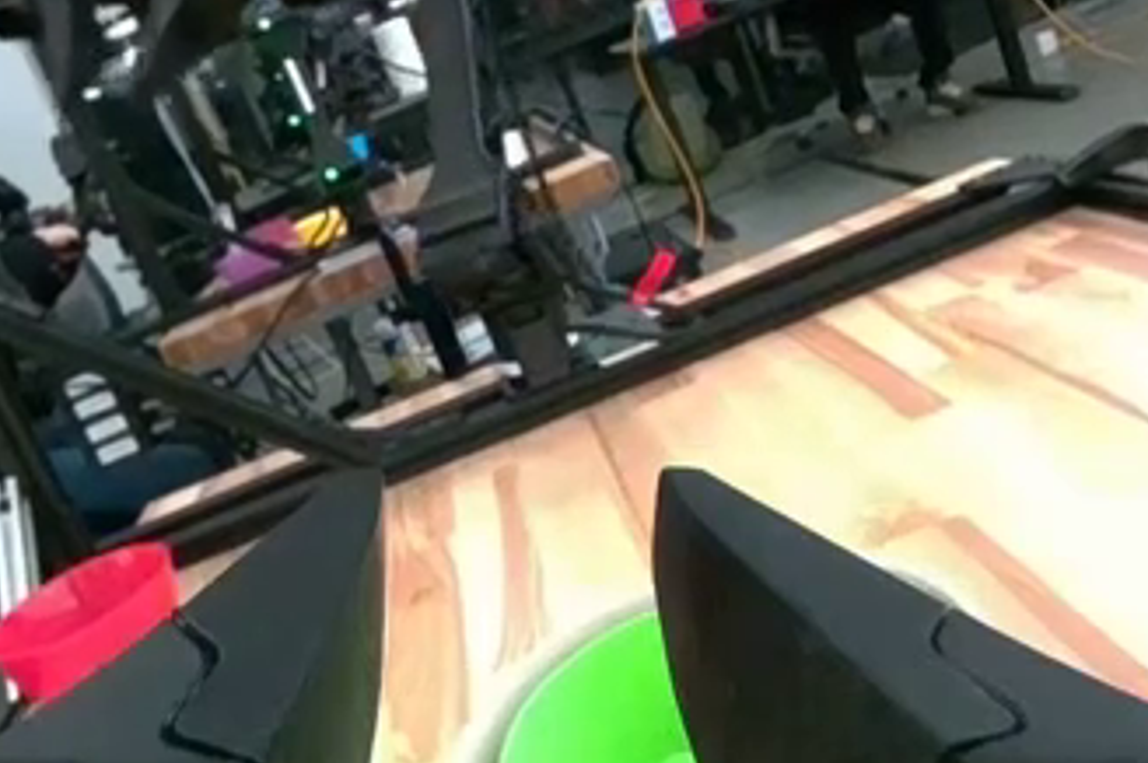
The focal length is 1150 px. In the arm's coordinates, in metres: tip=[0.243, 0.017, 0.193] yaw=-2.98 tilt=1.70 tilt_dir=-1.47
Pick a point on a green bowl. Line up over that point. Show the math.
Green bowl: pixel (614, 747)
Going straight down, the gripper lands: below the image
Error right in the image: about -0.023 m
Error up in the image: about 0.208 m
Image right, in the arm's axes = (cos(yaw), sin(yaw)) = (cos(-2.98), sin(-2.98)) = (-0.987, -0.161)
Image up, in the arm's axes = (-sin(yaw), cos(yaw)) = (0.161, -0.987)
Move = error right * image right + error up * image up = -0.023 * (-0.987, -0.161) + 0.208 * (0.161, -0.987) = (0.056, -0.202) m
New position = tip + move = (0.243, 0.017) + (0.056, -0.202) = (0.299, -0.185) m
Distance to move = sqrt(0.056^2 + (-0.202)^2) = 0.210 m
Lined up before the move (within 0.02 m)? 0.210 >= 0.02, so no
